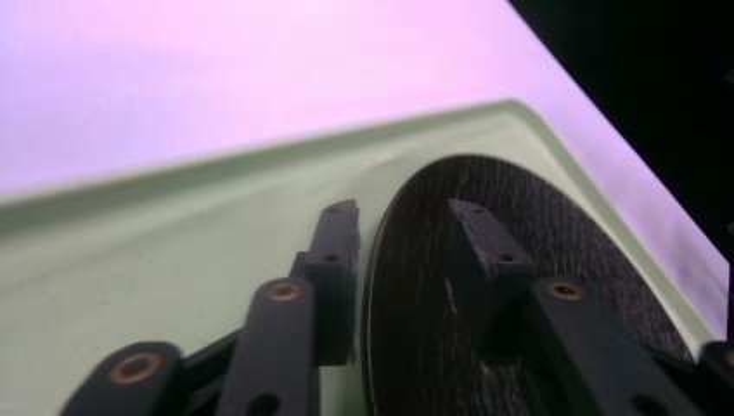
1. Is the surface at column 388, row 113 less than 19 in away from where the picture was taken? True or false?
True
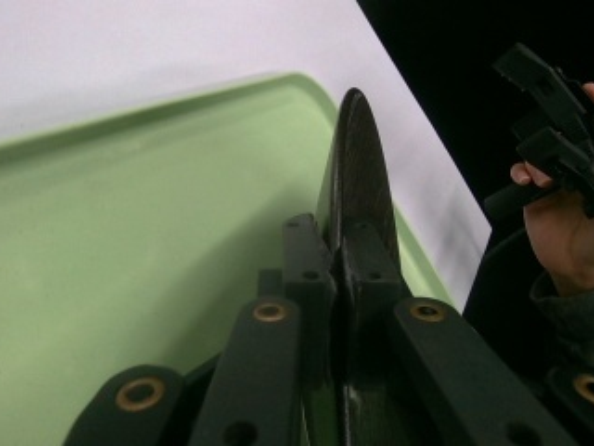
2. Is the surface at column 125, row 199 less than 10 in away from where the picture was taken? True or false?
True
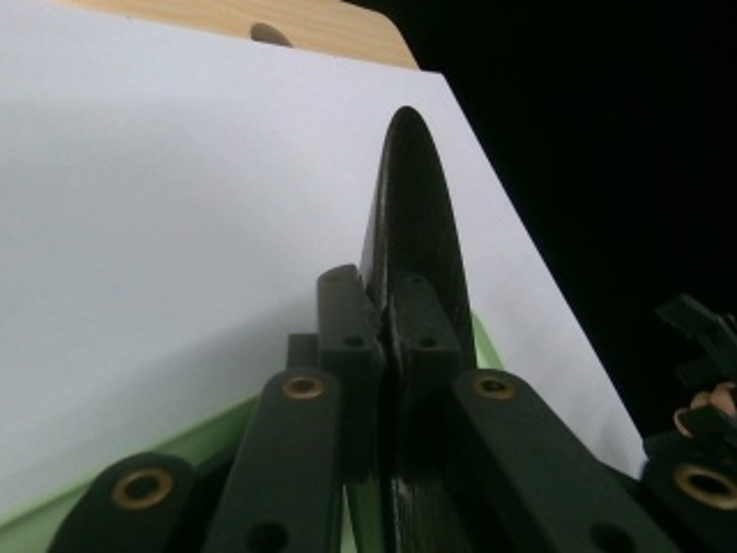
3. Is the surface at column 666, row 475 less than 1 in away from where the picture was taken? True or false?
False
